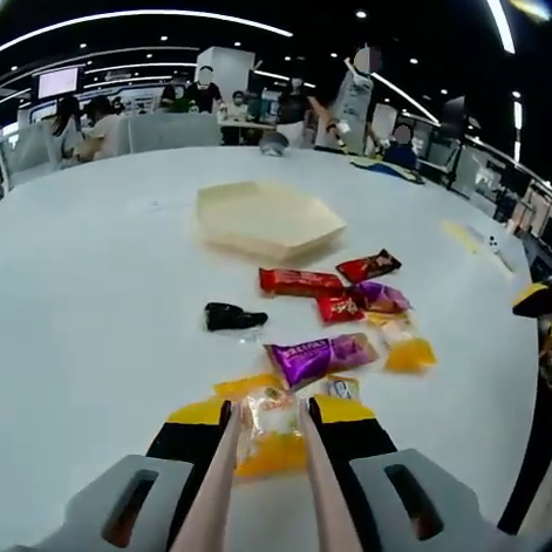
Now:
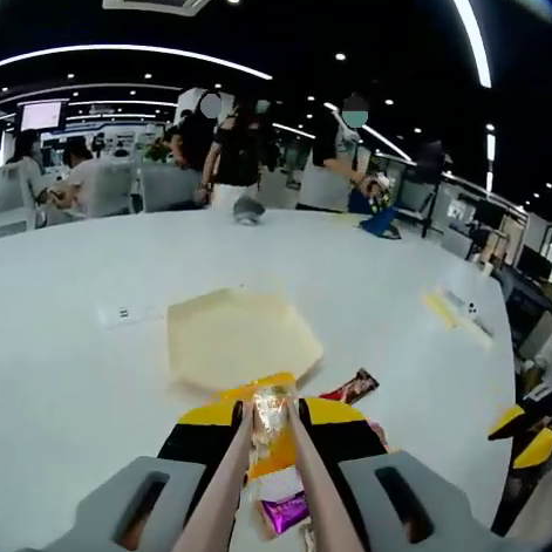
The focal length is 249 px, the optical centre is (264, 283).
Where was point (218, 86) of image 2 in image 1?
[238, 44]
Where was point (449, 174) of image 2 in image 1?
[477, 139]
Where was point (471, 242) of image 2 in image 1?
[497, 207]
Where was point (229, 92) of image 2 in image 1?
[249, 49]
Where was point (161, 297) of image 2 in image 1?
[190, 194]
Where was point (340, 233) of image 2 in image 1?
[361, 172]
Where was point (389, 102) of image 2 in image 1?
[414, 61]
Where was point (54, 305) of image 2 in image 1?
[86, 207]
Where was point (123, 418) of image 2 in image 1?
[145, 271]
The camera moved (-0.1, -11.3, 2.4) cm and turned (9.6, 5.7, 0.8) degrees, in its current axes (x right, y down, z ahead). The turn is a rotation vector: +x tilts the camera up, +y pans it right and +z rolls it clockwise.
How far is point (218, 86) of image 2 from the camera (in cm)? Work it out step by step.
In image 1: (238, 44)
Lens distortion: too large to triangulate
Estimated depth ≈ 400.4 cm
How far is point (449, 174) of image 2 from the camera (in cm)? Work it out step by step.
In image 1: (477, 139)
Lens distortion: too large to triangulate
Estimated depth ≈ 393.1 cm
